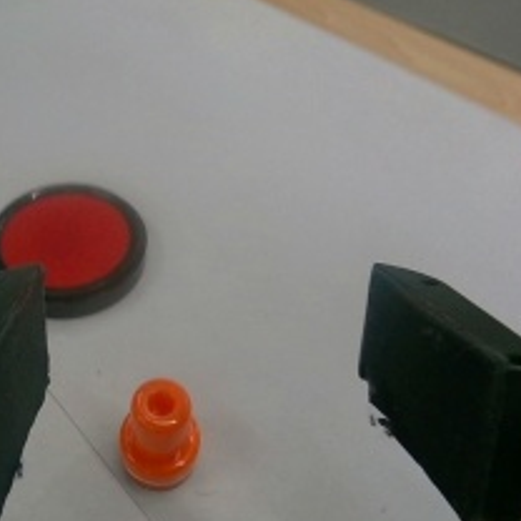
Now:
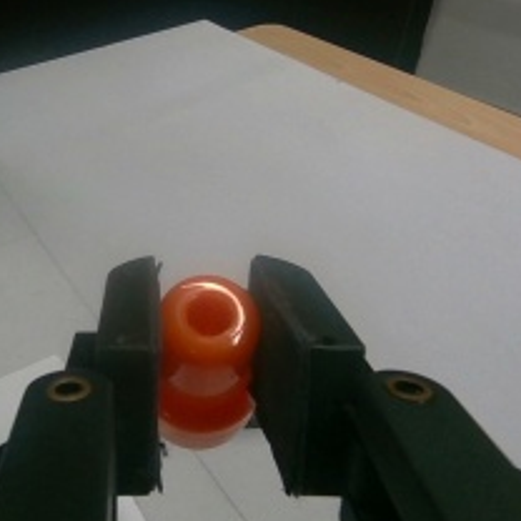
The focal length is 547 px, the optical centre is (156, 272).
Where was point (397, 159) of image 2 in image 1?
[246, 52]
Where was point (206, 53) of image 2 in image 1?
out of view
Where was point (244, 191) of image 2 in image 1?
[88, 89]
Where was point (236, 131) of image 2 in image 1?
[86, 27]
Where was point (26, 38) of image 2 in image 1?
out of view
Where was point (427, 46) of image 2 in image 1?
out of view
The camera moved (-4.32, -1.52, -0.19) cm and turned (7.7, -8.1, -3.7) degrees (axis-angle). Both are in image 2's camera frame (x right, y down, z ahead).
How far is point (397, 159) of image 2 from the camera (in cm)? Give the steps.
In image 1: (246, 52)
Lens distortion: small
With the camera's turn undone = (246, 52) rotated by (-7.7, 8.1, 3.7) degrees = (334, 136)
Disparity in x = 334 - 397 = -63 px
Pixels from centre = 334 - 156 = 178 px
Depth = (focal length · move right - pixels from centre · move ahead) / disparity = (547 · (-4.32) - 178 · (-0.19)) / (-63) = (-2363.04 - (-33.82)) / (-63) = -2329.22 / (-63) = 37.0 cm
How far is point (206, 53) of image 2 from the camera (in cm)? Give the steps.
In image 1: out of view, so can't triangulate
Depth ≈ 51.2 cm
